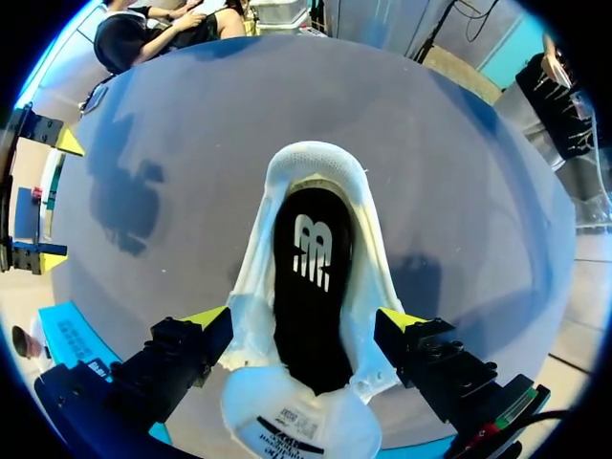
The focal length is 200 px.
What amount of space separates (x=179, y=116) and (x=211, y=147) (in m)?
0.098

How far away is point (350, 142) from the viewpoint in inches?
7.79

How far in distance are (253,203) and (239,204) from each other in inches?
0.63

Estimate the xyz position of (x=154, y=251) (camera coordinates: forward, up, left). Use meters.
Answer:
(0.208, -0.022, 0.193)

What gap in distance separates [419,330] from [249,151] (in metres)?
0.218

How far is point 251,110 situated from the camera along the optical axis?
0.677 feet

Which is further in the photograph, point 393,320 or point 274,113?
point 274,113

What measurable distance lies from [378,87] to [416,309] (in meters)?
0.273

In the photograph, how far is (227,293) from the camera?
20.0 centimetres

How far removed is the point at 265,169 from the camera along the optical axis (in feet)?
0.663

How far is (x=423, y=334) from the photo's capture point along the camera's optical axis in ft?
0.198

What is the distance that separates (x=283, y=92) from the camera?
0.205 meters

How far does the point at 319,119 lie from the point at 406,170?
112 mm

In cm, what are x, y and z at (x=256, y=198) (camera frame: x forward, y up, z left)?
(20.2, 3.6, 4.9)

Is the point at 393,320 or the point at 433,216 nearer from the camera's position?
the point at 393,320

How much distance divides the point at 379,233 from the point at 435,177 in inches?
6.01

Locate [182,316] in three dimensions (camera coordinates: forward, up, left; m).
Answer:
(0.202, -0.102, 0.151)

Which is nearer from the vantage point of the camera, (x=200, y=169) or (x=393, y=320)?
(x=393, y=320)

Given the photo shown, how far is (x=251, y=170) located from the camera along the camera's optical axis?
0.203 meters

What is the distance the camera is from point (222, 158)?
8.11 inches

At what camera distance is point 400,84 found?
0.196m
